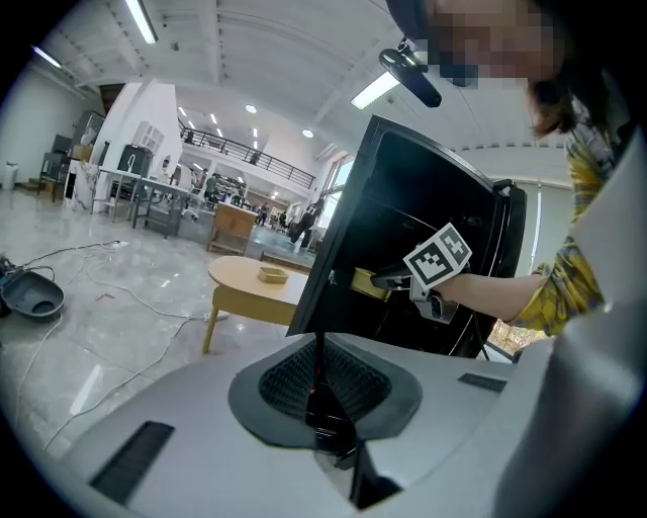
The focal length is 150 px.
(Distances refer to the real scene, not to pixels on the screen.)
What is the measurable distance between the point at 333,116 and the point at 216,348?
346.1 cm

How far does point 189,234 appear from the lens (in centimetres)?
206.2

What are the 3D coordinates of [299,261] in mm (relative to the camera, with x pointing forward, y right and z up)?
(2800, -430, -45)

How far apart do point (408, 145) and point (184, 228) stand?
3053 millimetres

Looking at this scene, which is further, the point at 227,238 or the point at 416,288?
the point at 227,238

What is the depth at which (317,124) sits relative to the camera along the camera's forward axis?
7.237 feet

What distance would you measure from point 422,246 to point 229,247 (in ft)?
8.376

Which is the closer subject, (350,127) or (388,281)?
(388,281)

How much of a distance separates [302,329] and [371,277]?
190 mm

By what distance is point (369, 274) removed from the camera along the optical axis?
14.94 inches

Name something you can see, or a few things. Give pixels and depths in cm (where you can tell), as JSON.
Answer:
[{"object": "low wooden table", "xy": [253, 275], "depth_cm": 77.1}, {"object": "black panel", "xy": [348, 234]}]

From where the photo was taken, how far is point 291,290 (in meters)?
0.780

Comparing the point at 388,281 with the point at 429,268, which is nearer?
the point at 429,268

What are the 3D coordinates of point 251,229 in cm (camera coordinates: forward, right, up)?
(216.1, -108.3, 45.3)

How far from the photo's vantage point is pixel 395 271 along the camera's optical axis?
0.287 m

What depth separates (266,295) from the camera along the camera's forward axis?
631 millimetres

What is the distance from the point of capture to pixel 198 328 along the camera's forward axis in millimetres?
755

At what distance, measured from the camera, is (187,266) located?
52.38 inches
